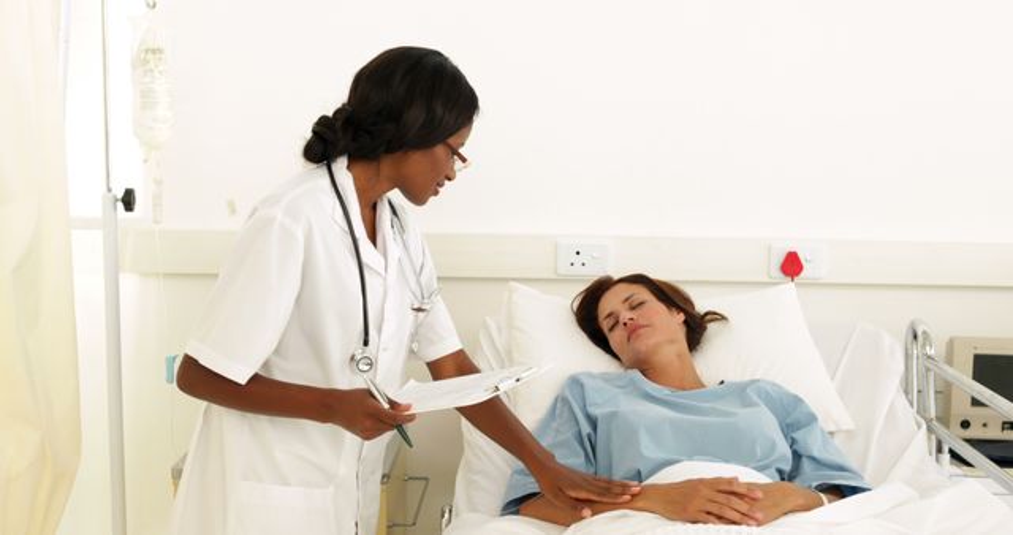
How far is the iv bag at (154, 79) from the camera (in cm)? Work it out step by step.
Edge pixels: (149, 8), (153, 149)
Actual span ≈ 31.0 cm
Span in the image = sqrt((153 - 149)^2 + (149 - 8)^2) = 141 px
Focal length ≈ 1080 px
Depth = focal length * actual span / span in the image = 1080 * 31.0 / 141 = 237.4 cm
